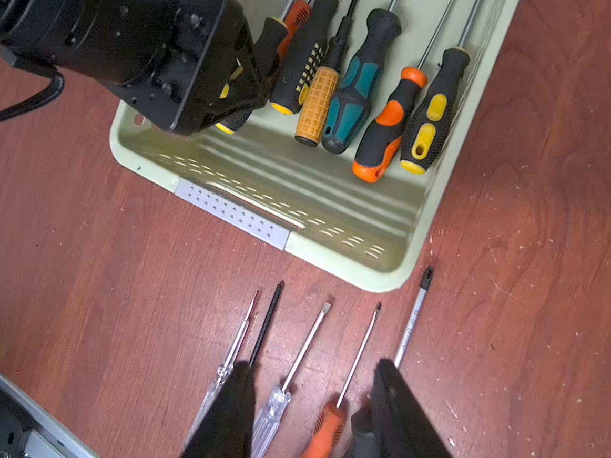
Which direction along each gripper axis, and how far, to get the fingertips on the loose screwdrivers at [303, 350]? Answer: Left: 1.4 centimeters, down: 13.4 centimeters, forward: 12.1 centimeters.
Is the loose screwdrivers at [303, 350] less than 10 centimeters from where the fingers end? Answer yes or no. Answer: No.
